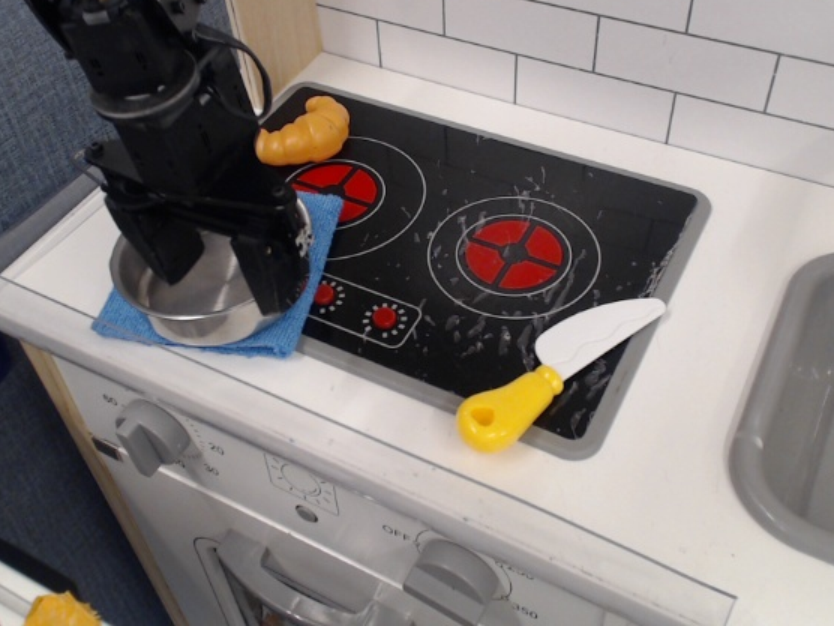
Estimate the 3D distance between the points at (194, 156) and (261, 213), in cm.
3.4
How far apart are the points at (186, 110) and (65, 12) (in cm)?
5.3
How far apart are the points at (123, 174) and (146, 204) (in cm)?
2.1
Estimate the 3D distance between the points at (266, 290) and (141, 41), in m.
0.113
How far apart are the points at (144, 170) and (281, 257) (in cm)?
6.3
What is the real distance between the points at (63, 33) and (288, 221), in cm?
10.3
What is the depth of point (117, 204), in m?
0.384
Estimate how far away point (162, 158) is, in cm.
34.5
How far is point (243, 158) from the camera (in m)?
0.368
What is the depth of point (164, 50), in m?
0.321
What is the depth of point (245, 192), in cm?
35.3
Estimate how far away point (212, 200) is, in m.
0.354
